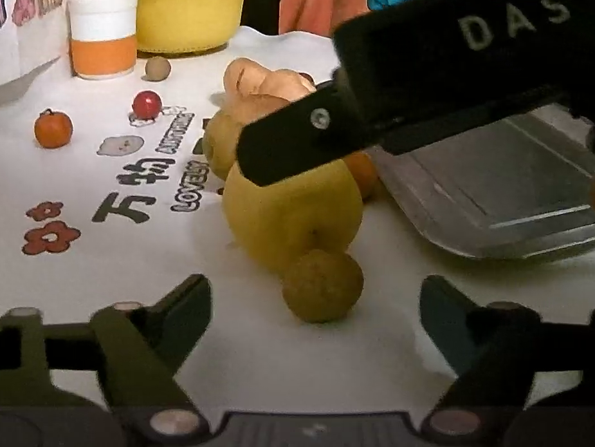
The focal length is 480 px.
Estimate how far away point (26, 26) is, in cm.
36.6
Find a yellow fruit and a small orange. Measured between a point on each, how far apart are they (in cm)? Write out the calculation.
Yellow fruit: pixel (316, 210), depth ≈ 17.2 cm
Small orange: pixel (54, 129), depth ≈ 30.5 cm
Offset across the image ≈ 19.1 cm
Depth offset = 30.5 - 17.2 = 13.3 cm
Straight-line distance = sqrt(offset across the image^2 + depth offset^2) = sqrt(19.1^2 + 13.3^2) = 23.3 cm
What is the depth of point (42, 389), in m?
0.060
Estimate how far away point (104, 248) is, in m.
0.206
